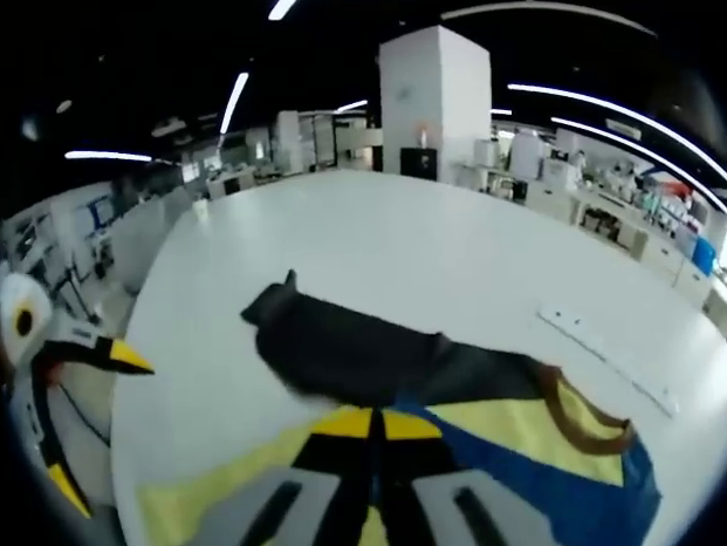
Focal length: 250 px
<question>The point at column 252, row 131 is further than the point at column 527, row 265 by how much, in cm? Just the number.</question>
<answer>425.1</answer>
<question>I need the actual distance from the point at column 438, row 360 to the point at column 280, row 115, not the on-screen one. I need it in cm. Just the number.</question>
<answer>602.3</answer>
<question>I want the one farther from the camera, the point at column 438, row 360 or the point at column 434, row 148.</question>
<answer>point at column 434, row 148</answer>
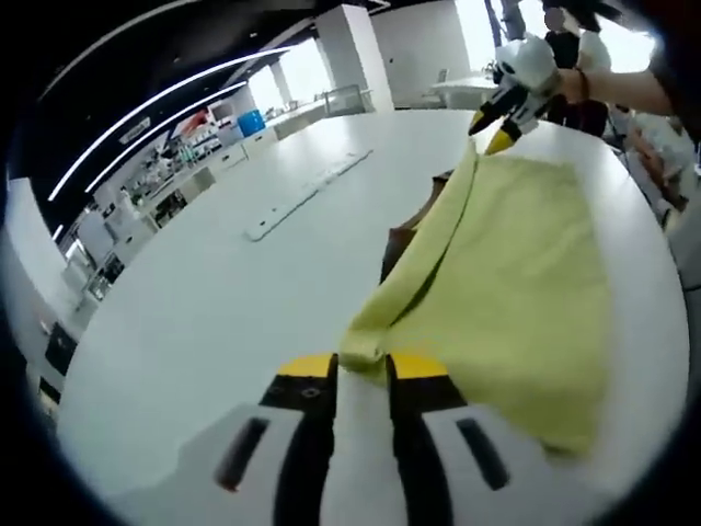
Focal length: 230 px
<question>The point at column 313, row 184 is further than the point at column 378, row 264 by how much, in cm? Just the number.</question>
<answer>17.2</answer>
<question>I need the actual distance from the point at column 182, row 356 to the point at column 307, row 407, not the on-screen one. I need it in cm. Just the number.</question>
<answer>22.3</answer>
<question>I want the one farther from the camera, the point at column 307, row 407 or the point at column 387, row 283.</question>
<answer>point at column 387, row 283</answer>
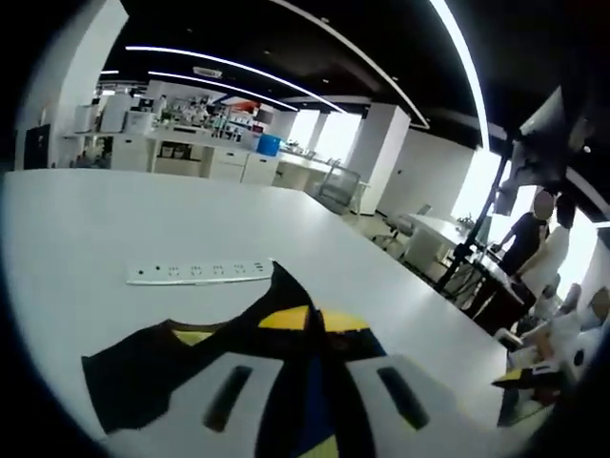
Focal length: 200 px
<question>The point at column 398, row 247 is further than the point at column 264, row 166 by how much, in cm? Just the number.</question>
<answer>90.3</answer>
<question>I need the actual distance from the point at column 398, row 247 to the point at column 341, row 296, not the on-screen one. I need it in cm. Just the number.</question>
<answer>306.1</answer>
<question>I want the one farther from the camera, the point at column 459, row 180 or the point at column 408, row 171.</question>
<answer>point at column 408, row 171</answer>
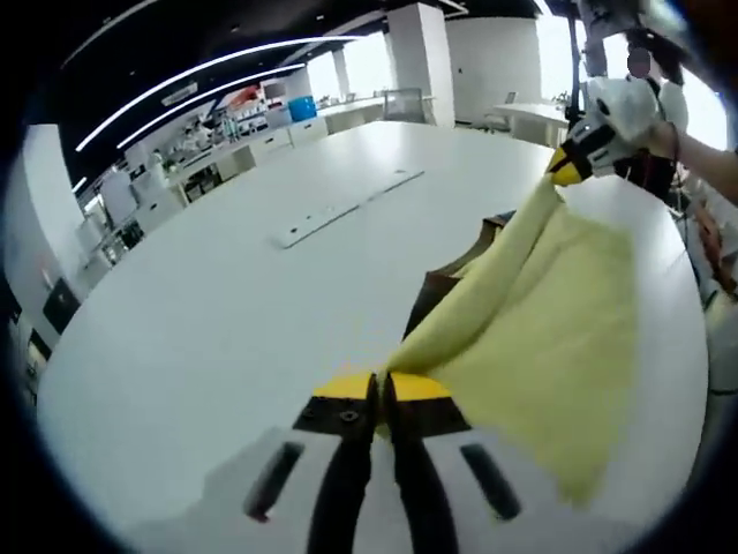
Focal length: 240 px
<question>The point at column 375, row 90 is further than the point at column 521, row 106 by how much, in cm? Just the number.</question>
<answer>224.0</answer>
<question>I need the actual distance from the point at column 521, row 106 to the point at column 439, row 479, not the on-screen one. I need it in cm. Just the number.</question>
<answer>279.9</answer>
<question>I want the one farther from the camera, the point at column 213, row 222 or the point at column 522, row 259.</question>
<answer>point at column 213, row 222</answer>
